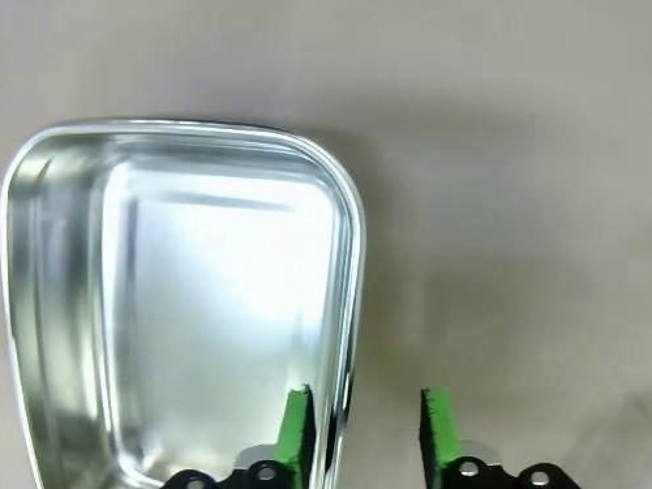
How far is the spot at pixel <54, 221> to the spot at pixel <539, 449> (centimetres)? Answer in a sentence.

In the real scene, the spot at pixel <54, 221> and the spot at pixel <539, 449> are separated by 22.7 cm, point to point.

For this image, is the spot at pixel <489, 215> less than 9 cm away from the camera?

No

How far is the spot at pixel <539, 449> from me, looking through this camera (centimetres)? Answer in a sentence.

The estimated depth of the spot at pixel <539, 449> from the camera is 18.3 cm.

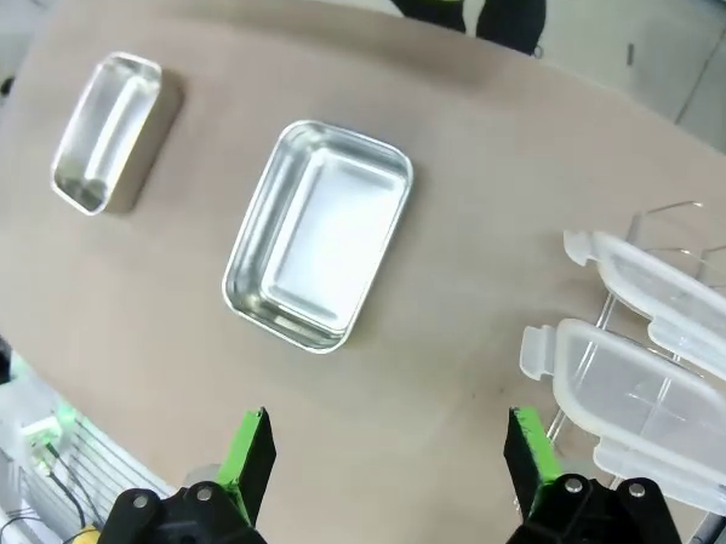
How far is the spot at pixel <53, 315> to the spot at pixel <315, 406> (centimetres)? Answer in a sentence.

In the real scene, the spot at pixel <53, 315> and the spot at pixel <315, 406> are separated by 40.7 cm, point to point.

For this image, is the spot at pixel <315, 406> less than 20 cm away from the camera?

No

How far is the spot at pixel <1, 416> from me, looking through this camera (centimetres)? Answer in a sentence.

The estimated depth of the spot at pixel <1, 416> from the camera is 56.6 cm.

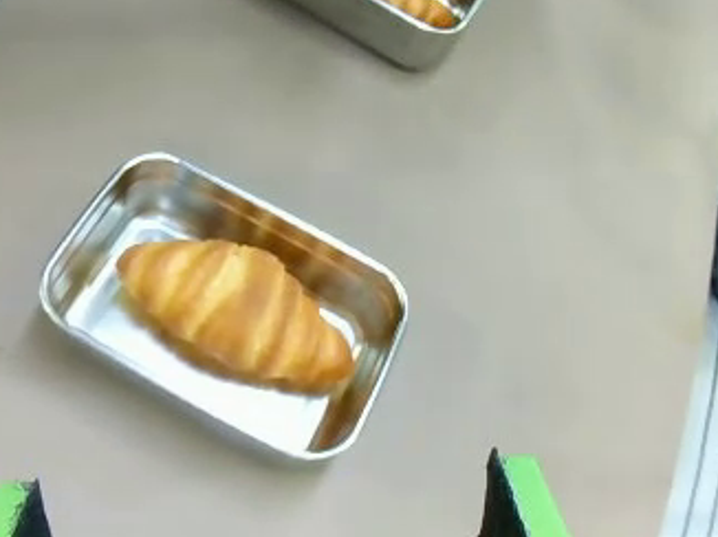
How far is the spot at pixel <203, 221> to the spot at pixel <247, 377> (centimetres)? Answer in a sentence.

In the real scene, the spot at pixel <203, 221> and the spot at pixel <247, 377> are separated by 9.9 cm, point to point.

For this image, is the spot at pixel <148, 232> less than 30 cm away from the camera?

No

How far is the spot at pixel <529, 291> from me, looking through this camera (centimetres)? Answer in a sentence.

The estimated depth of the spot at pixel <529, 291> from the camera is 56.1 cm.

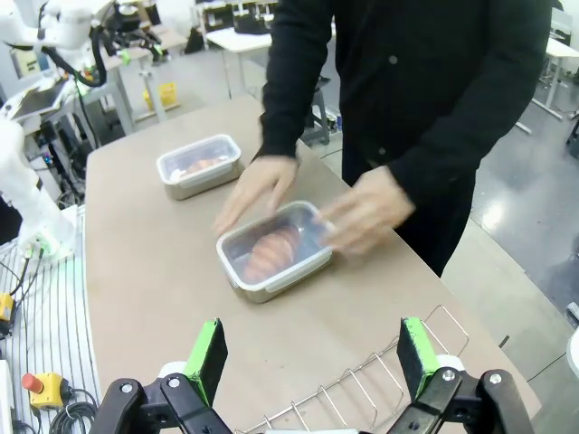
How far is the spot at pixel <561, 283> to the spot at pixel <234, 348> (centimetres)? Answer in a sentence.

In the real scene, the spot at pixel <561, 283> and the spot at pixel <234, 348> are separated by 178.6 cm, point to point.

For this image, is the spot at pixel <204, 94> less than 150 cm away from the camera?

No

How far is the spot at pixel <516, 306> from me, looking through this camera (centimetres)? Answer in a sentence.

The estimated depth of the spot at pixel <516, 306> from the camera is 130.2 cm.

